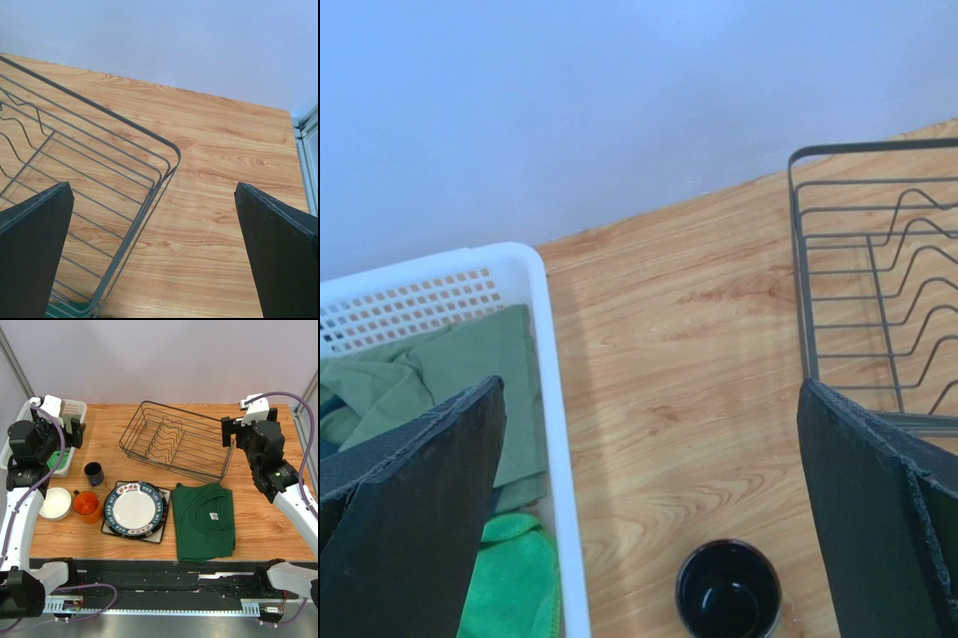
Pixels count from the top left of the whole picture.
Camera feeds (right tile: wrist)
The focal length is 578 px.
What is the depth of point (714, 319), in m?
0.55
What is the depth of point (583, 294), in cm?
58.5
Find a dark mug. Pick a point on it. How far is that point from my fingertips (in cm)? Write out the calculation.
Where the fingertips would meet: pixel (650, 398), depth ≈ 14.9 cm
Dark mug: pixel (728, 591), depth ≈ 36.9 cm
Ahead = object depth - fingertip depth = 36.9 - 14.9 = 22.0 cm
Right of the fingertips ≈ 4.9 cm
Down from the fingertips ≈ 15.3 cm
Distance = √(ahead² + right² + down²) = √(22.0² + 4.9² + 15.3²) = 27.2 cm
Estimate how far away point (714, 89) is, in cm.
54.1
